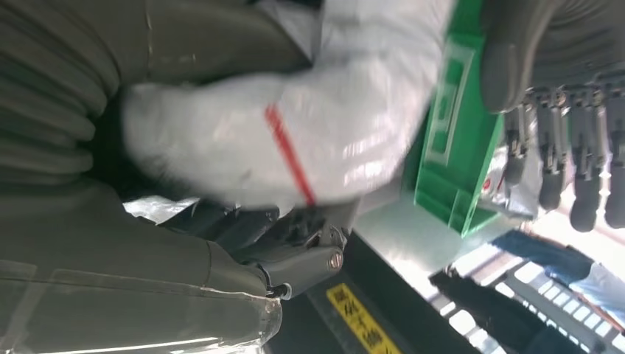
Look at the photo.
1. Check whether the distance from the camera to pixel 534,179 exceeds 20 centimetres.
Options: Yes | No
Yes
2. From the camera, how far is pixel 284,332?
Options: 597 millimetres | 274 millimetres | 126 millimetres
274 millimetres
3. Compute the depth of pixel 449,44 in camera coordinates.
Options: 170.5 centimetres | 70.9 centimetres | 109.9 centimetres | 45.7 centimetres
45.7 centimetres
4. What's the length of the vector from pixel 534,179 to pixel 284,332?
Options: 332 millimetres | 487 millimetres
487 millimetres
